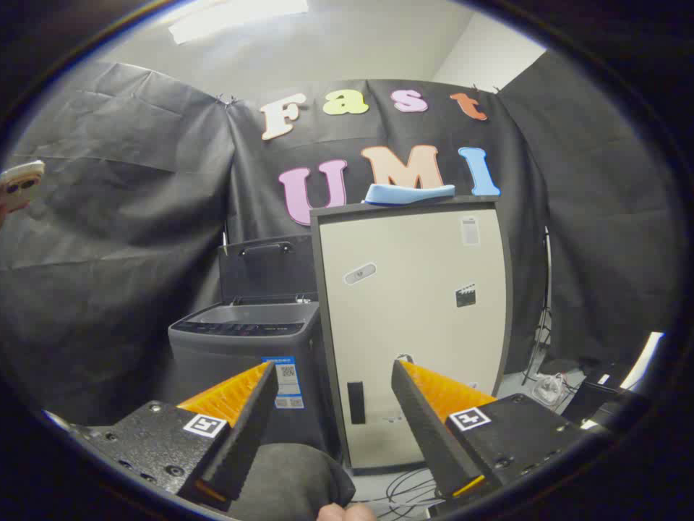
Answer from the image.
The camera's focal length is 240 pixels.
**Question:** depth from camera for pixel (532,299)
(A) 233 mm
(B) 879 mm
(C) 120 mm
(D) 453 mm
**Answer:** (B) 879 mm

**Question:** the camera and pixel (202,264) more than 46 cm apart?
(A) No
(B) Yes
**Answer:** (B) Yes

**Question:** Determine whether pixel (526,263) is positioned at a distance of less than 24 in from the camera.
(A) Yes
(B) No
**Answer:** (B) No

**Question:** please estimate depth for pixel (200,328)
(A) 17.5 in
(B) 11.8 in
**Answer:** (A) 17.5 in

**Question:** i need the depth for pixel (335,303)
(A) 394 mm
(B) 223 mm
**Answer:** (A) 394 mm

